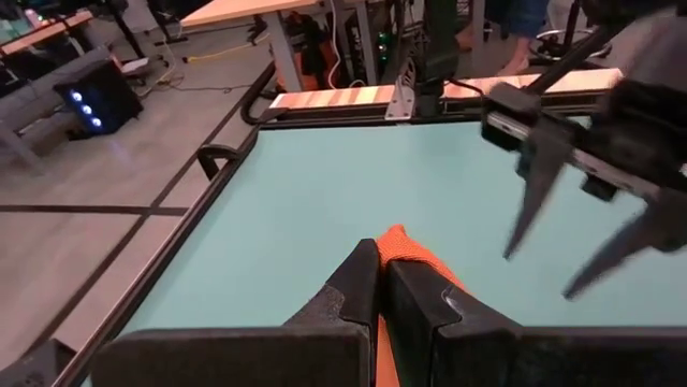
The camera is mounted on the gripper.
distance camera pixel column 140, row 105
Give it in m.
3.168 metres
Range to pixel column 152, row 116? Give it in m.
3.088 metres
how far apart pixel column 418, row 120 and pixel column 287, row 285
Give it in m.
0.405 metres
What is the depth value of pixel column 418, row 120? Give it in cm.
67.9 centimetres
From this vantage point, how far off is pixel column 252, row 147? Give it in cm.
73.3 centimetres
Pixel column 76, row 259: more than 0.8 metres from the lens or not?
yes
